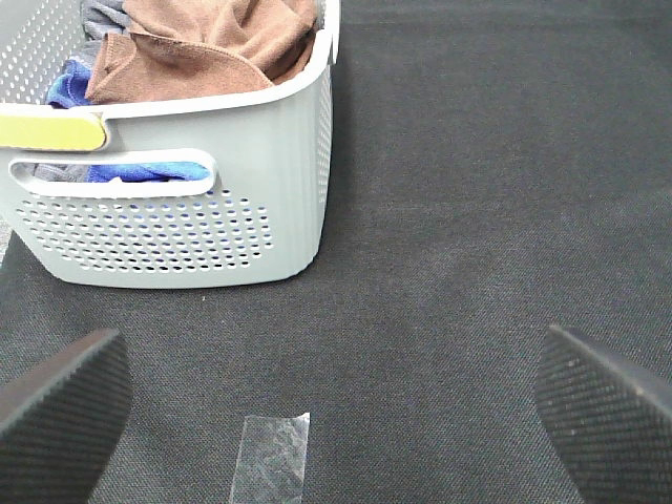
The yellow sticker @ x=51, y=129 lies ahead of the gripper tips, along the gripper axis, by 17.4 centimeters.
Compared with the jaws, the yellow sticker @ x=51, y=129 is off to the left.
